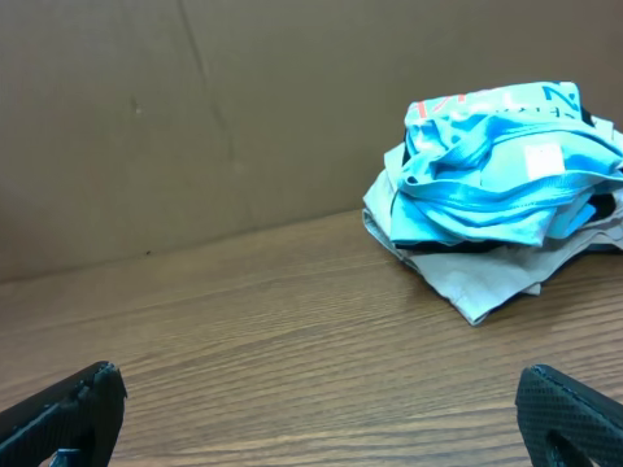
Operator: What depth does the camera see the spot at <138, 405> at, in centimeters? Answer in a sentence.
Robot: From the lens, the spot at <138, 405> is about 37.1 cm away.
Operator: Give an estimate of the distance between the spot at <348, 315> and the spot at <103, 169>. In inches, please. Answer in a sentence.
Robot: Taking depth into account, the spot at <348, 315> and the spot at <103, 169> are 16.5 in apart.
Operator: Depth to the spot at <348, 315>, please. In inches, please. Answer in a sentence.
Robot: Measured from the camera, the spot at <348, 315> is 16.3 in away.
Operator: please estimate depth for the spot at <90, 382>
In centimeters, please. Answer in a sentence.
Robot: The spot at <90, 382> appears at a camera distance of 8.3 cm.
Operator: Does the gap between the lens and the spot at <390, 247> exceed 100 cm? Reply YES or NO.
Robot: NO
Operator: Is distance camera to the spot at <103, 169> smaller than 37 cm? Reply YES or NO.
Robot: NO
